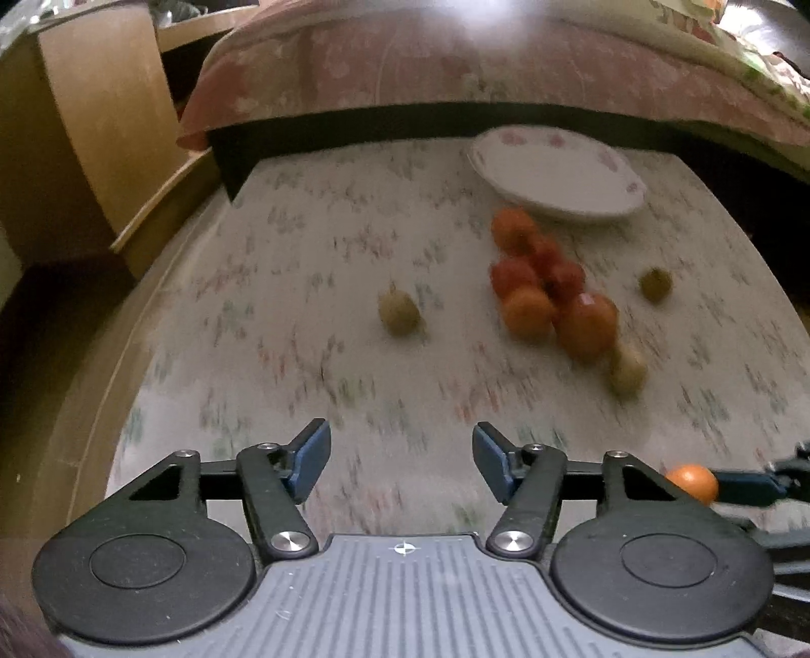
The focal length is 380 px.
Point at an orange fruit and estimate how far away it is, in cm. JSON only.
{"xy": [527, 312], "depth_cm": 21.6}
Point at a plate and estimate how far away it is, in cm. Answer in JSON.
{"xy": [563, 174], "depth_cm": 34.3}
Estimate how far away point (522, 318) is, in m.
0.22
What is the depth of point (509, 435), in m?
0.20
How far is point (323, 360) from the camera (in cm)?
22.9
